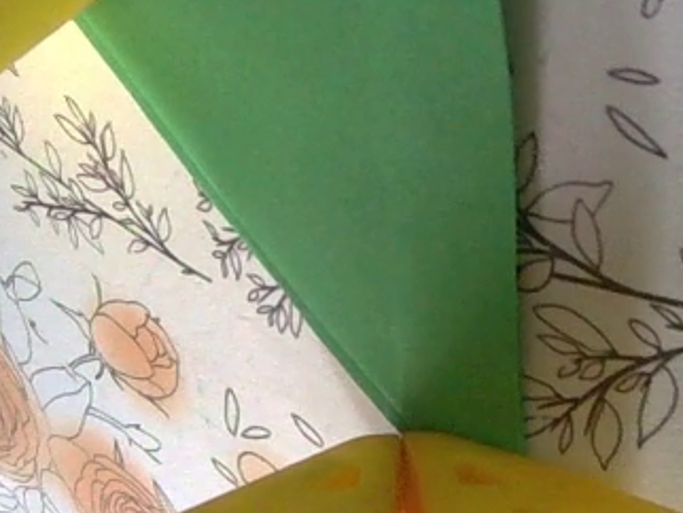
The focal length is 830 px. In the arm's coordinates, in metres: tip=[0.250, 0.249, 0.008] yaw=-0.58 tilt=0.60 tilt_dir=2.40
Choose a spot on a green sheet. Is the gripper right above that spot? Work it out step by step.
Green sheet: pixel (300, 13)
Where the gripper would land: (413, 471)
Offset right in the image ≈ -0.010 m
Offset up in the image ≈ 0.051 m
Image right, in the arm's axes = (cos(yaw), sin(yaw)) = (cos(-0.58), sin(-0.58)) = (0.836, -0.548)
Image up, in the arm's axes = (-sin(yaw), cos(yaw)) = (0.548, 0.836)
Move = offset right × image right + offset up × image up = -0.010 × (0.836, -0.548) + 0.051 × (0.548, 0.836) = (0.020, 0.048) m
Goal = tip + move = (0.250, 0.249) + (0.020, 0.048) = (0.270, 0.297) m
Distance to move = √(0.020² + 0.048²) = 0.052 m
Lined up (within 0.02 m)? 0.052 ≥ 0.02, so no
